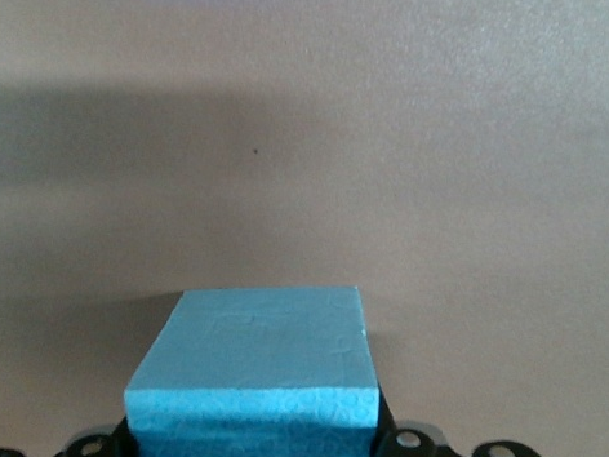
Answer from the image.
Is the surface at column 27, row 253 nearer the camera than the light blue foam cube located at column 253, row 395, or is it the reverse?
the light blue foam cube located at column 253, row 395
The surface at column 265, row 265 is it farther from camera than the surface at column 314, row 332? Write 1 for yes and 0 for no.
1
Checking: how far is the light blue foam cube located at column 253, row 395 from the surface at column 27, row 253? Answer in centimetres.
10.4 cm
Compute the depth of the surface at column 114, row 133 in camera coordinates. Answer in centimetres.
15.7 cm
Could you work out the distance between the surface at column 265, row 265 and the surface at column 395, row 53? Answer in centimetres.
7.9 cm
So how far away from us is the surface at column 533, row 40 in this picture? Answer in centimetres.
14.7 cm
What's the range from the camera to the surface at column 395, row 53? Answer in centimetres.
14.9 cm
